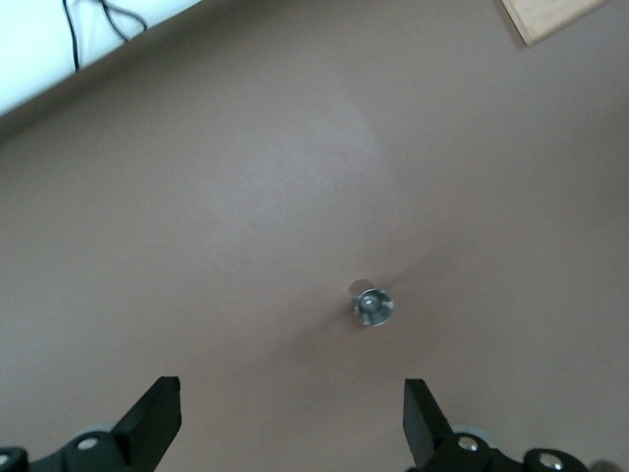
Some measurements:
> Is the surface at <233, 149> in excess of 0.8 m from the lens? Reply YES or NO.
NO.
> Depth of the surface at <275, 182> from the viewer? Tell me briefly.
The depth at the surface at <275, 182> is 0.592 m.
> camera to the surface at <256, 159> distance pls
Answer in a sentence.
The estimated depth of the surface at <256, 159> from the camera is 0.589 m.
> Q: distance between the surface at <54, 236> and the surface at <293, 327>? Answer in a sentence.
Taking depth into account, the surface at <54, 236> and the surface at <293, 327> are 0.397 m apart.
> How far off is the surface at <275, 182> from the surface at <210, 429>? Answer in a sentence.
The surface at <210, 429> and the surface at <275, 182> are 0.408 m apart.
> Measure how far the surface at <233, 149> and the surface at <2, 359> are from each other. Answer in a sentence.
The surface at <2, 359> lies at a distance from the surface at <233, 149> of about 0.487 m.
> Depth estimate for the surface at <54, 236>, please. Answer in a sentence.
Measured from the camera, the surface at <54, 236> is 0.585 m away.
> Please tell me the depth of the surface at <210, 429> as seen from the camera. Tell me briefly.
The depth of the surface at <210, 429> is 0.608 m.
